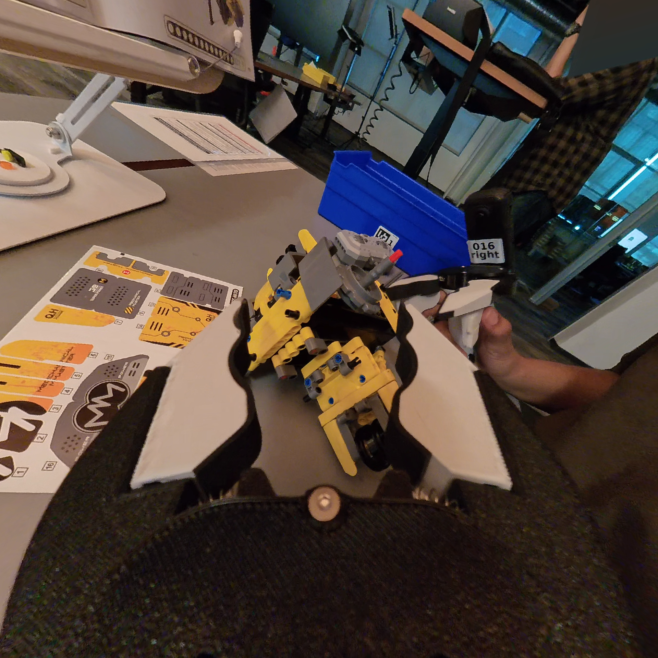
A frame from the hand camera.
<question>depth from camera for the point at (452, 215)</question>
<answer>roughly 59.4 cm</answer>
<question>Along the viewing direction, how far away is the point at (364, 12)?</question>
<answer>roughly 472.3 cm</answer>
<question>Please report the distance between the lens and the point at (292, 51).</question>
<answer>roughly 481.2 cm</answer>
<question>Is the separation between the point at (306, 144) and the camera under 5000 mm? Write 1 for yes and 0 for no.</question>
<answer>1</answer>
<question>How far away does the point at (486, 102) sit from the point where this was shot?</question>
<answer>roughly 161.2 cm</answer>
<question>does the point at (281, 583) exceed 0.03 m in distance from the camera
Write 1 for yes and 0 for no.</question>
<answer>1</answer>
